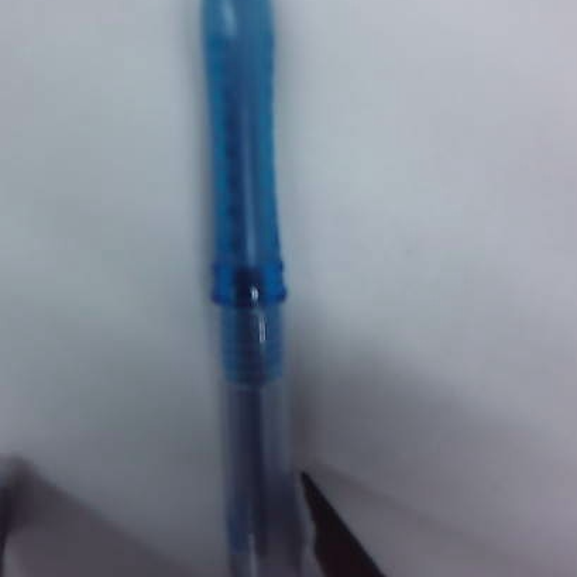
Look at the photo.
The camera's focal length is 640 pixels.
Q: How far forward, along the gripper's axis, is the pen seen at (247, 254) from the tips of the jaws?
A: Roughly 1.7cm.
Q: What lateral offset do the fingertips have to make up to be aligned with the pen seen at (247, 254)?
A: Probably 1.6cm right.
Q: How far vertically does the pen seen at (247, 254) sit from the gripper's forward line, in the gripper's own frame?
A: Should be 3.0cm up.
